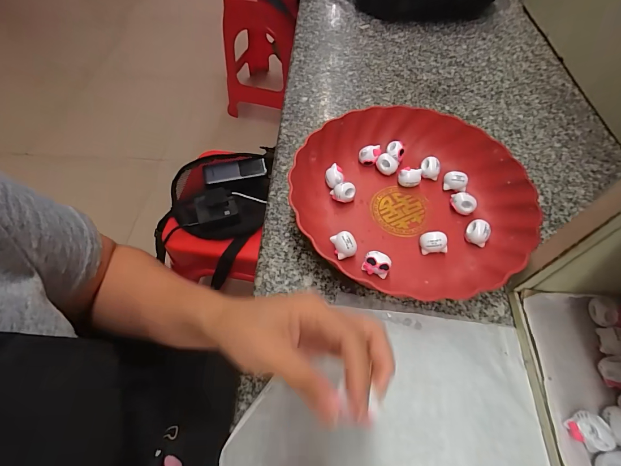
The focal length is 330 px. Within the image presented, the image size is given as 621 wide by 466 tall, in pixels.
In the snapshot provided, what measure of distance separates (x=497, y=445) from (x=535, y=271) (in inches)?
5.46

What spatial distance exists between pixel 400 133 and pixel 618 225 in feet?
0.82

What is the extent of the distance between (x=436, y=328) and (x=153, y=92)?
2317mm

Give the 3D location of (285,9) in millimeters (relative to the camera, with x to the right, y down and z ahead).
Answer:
(-93, -845, 1235)

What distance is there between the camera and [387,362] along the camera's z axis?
0.646 feet

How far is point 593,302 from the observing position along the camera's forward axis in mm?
284

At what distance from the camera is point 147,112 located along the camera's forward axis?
210.9 cm

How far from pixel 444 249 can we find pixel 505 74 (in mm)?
377

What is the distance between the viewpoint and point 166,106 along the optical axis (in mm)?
2092

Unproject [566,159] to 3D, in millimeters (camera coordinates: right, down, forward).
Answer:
(329, -95, 420)

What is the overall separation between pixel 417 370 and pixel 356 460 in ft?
0.27

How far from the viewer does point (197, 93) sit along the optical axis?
6.588 feet

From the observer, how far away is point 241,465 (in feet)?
0.79

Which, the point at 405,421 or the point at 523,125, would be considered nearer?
the point at 405,421

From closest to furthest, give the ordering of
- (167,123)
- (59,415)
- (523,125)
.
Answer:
(59,415) < (523,125) < (167,123)

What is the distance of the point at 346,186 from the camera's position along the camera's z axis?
36.3 cm

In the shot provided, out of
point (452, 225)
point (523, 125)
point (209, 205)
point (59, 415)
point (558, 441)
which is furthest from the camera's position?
point (209, 205)

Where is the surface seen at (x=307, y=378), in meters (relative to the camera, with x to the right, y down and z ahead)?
(-0.002, 0.082, 0.184)

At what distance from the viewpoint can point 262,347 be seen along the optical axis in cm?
19.6

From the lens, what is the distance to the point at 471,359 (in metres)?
0.28

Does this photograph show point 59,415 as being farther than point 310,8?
No

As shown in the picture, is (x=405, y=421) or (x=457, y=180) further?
(x=457, y=180)

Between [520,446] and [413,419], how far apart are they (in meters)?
0.08
